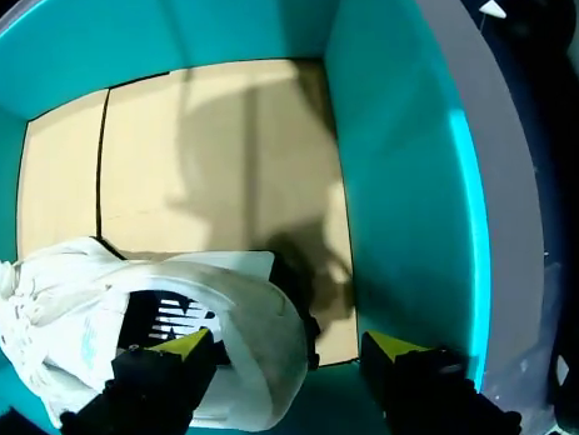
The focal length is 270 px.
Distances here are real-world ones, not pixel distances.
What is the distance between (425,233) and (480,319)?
0.140ft

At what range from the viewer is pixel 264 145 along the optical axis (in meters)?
0.206

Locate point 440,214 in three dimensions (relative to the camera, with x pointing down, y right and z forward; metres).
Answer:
(-0.002, 0.056, 0.087)

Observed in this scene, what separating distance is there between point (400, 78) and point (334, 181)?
0.372 feet

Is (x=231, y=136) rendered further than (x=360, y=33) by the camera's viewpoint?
Yes

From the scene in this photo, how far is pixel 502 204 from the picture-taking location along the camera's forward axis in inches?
8.98

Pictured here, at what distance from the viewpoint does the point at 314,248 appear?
202mm

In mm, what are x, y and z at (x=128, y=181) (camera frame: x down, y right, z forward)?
(-33, -137, 194)

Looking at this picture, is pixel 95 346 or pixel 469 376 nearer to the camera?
pixel 469 376

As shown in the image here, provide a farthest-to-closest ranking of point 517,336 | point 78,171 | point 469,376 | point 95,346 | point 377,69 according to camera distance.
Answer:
point 517,336
point 78,171
point 377,69
point 95,346
point 469,376

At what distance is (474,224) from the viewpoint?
0.230ft

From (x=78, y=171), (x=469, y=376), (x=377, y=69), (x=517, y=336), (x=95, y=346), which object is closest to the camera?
(x=469, y=376)

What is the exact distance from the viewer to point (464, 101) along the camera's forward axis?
0.235 metres

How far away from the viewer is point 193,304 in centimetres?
14.6

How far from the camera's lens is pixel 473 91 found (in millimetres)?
239

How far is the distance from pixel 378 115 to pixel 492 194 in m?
0.200

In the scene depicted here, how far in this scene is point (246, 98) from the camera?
20.9 cm

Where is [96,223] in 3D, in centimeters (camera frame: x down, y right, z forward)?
(0.1, -16.9, 18.8)

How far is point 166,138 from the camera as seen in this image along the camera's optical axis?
0.658 ft

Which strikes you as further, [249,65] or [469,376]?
[249,65]

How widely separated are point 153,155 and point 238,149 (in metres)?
0.074

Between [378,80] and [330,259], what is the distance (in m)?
0.133
